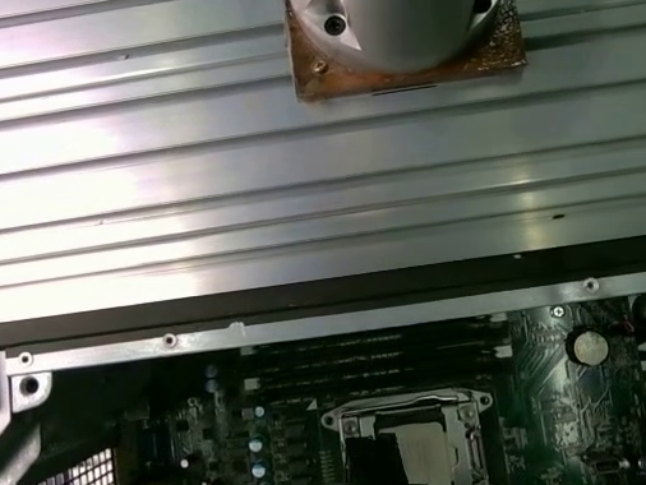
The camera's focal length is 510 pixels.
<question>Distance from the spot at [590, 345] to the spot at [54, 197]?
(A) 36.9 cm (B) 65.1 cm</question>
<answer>(A) 36.9 cm</answer>
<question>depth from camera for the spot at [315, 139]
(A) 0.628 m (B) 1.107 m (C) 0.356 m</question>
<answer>(C) 0.356 m</answer>
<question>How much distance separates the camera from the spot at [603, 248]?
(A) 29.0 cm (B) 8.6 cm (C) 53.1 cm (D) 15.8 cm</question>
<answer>(D) 15.8 cm</answer>
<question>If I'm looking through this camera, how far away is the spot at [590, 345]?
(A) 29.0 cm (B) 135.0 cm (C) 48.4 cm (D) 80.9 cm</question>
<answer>(A) 29.0 cm</answer>
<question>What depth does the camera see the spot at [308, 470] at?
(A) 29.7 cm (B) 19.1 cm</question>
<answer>(A) 29.7 cm</answer>
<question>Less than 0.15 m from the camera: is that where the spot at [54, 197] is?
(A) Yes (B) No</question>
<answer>(B) No</answer>
